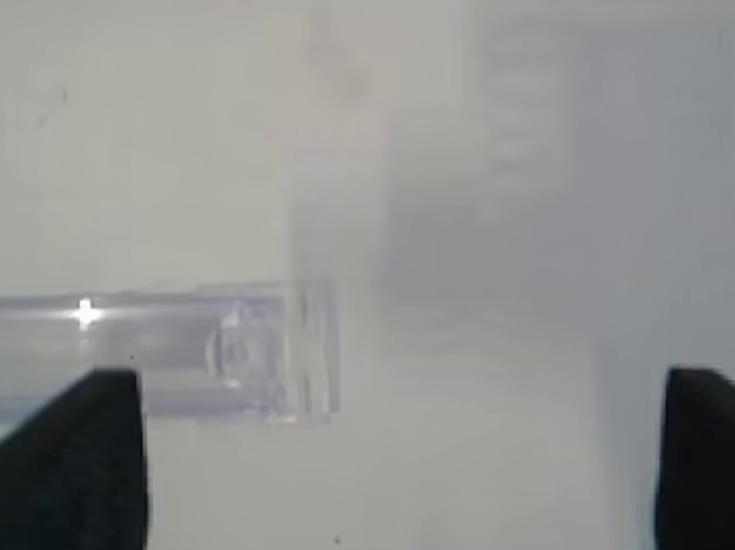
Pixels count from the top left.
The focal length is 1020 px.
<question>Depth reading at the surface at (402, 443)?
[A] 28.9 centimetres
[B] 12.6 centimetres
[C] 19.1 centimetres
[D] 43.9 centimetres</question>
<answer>[A] 28.9 centimetres</answer>
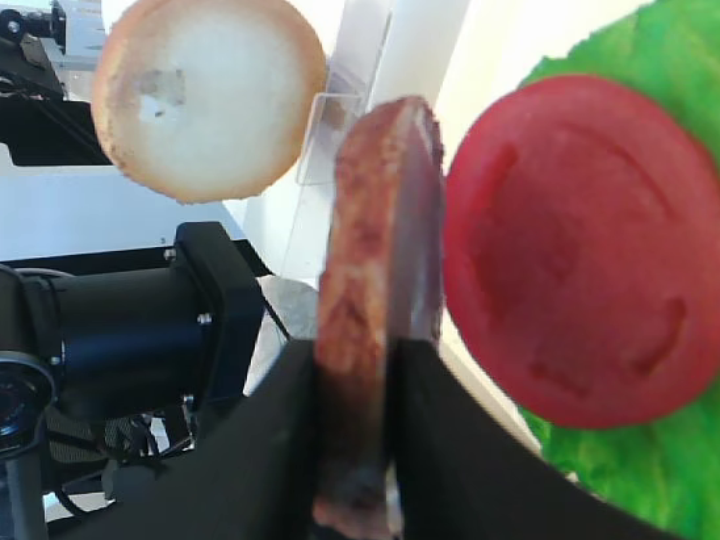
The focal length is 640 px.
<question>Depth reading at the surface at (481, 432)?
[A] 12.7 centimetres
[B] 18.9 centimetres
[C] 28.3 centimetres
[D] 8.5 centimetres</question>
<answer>[D] 8.5 centimetres</answer>
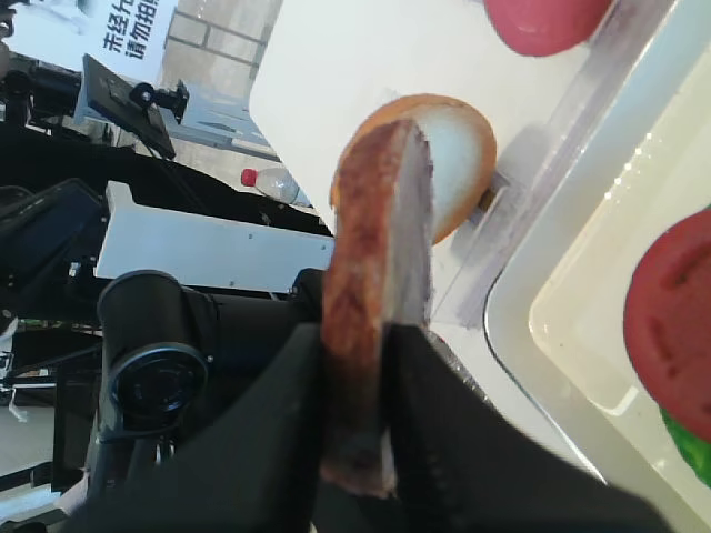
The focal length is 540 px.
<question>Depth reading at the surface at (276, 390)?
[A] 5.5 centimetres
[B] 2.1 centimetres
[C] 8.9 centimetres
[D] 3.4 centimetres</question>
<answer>[C] 8.9 centimetres</answer>
